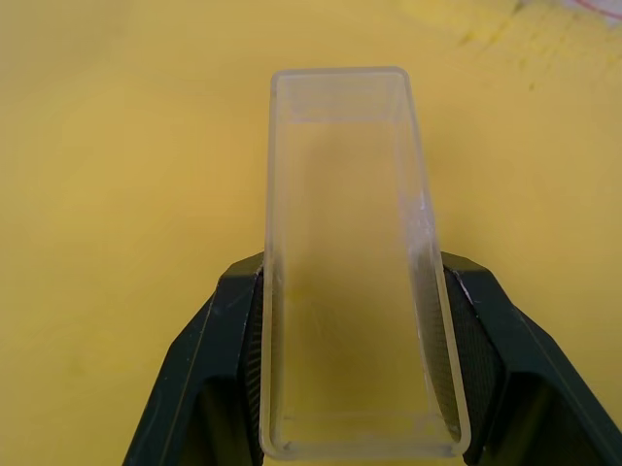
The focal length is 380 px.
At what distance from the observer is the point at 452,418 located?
0.231 ft

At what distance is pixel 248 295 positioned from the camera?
0.072 meters

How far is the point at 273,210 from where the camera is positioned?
0.092 meters

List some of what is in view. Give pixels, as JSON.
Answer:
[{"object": "clear cover", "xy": [351, 262]}]

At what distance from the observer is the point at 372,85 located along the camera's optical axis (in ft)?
0.364

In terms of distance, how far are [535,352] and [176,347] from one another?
2.35 inches

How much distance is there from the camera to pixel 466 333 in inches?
2.81

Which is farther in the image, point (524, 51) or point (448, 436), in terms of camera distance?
point (524, 51)

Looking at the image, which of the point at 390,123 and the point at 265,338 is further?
the point at 390,123

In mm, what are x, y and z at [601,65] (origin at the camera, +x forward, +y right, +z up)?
(152, 116, 67)

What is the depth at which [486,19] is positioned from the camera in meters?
0.160

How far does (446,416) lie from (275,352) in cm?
3.6

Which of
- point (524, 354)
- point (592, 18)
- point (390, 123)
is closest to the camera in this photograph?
point (524, 354)

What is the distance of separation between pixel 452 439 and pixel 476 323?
21mm

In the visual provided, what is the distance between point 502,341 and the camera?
0.209 feet

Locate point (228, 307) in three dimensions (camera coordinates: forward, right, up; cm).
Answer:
(7.1, -1.5, -1.4)

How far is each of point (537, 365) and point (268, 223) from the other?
5.9cm

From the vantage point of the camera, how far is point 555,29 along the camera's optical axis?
0.521ft
